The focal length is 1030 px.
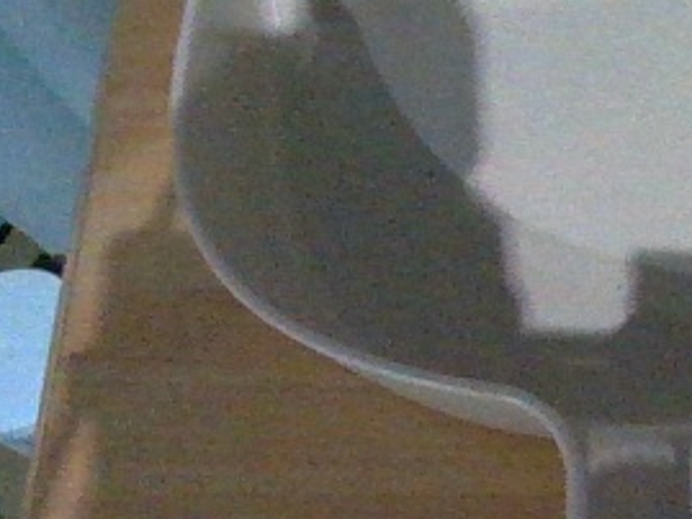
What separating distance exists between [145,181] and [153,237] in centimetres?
2.0

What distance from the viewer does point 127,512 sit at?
10.65 inches

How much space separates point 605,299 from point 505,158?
52 millimetres

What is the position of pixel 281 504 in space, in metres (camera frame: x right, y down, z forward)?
(-0.016, 0.062, 0.259)

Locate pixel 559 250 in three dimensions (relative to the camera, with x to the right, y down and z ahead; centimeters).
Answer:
(5.6, -0.3, 26.8)

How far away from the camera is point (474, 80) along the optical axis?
0.297 m

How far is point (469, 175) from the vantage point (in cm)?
28.6

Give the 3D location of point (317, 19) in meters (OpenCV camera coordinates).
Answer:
(-0.007, -0.068, 0.309)

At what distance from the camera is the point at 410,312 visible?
25.7 cm

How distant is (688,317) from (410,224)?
0.253ft

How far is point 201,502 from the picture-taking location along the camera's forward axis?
0.266 metres

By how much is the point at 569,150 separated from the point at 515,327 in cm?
5.5

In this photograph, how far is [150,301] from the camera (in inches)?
11.69

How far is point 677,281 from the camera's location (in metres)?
0.254

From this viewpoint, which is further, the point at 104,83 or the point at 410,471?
the point at 104,83

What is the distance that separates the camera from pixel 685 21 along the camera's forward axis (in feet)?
0.936

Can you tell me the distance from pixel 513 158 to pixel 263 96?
0.068 metres

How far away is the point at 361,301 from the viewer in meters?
0.255

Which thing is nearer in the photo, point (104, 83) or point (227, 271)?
point (227, 271)

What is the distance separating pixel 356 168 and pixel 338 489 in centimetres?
8.7
